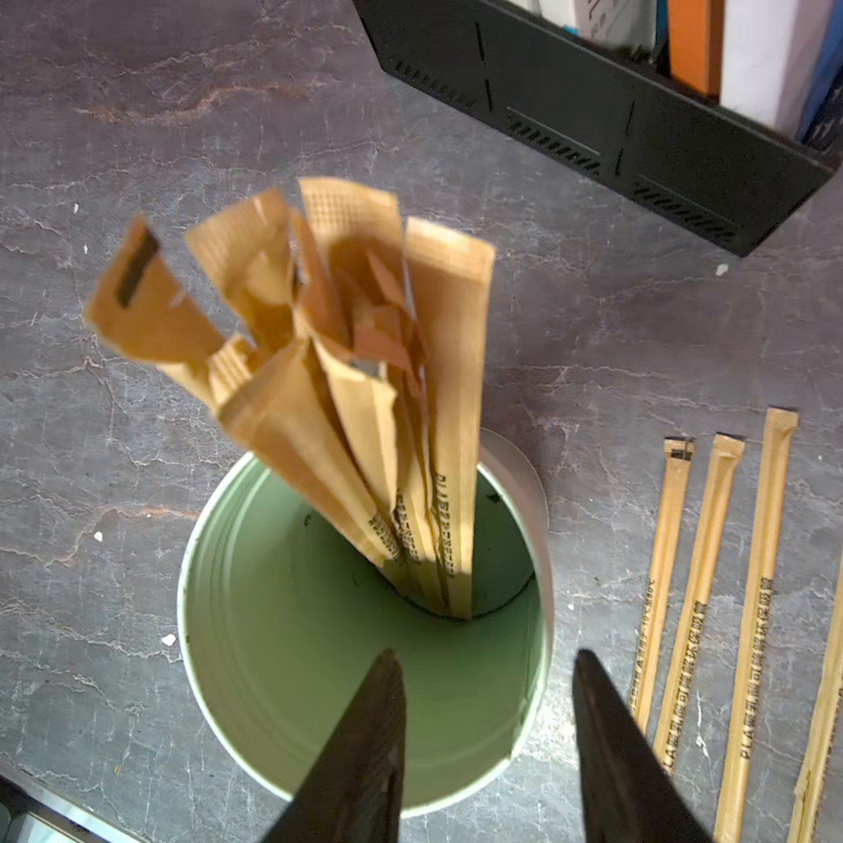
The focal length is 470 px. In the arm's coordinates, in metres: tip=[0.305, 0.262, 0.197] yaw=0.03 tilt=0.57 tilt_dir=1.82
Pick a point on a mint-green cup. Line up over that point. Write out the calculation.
Mint-green cup: at (258, 586)
Going straight down, the gripper lands at: (538, 538)
Error right in the picture ≈ -0.090 m
Error up in the picture ≈ 0.001 m
Picture right, in the arm's axes = (cos(yaw), sin(yaw)) = (cos(0.03), sin(0.03)) = (1.000, 0.030)
Picture up, in the arm's axes = (-sin(yaw), cos(yaw)) = (-0.030, 1.000)
Move = error right × picture right + error up × picture up = -0.090 × (1.000, 0.030) + 0.001 × (-0.030, 1.000) = (-0.090, -0.002) m
Target = tip + move = (0.305, 0.262) + (-0.090, -0.002) = (0.215, 0.260) m
Distance to move = √((-0.090)² + (-0.002)²) = 0.090 m
Lined up before moving (within 0.02 m)? 0.090 ≥ 0.02, so no
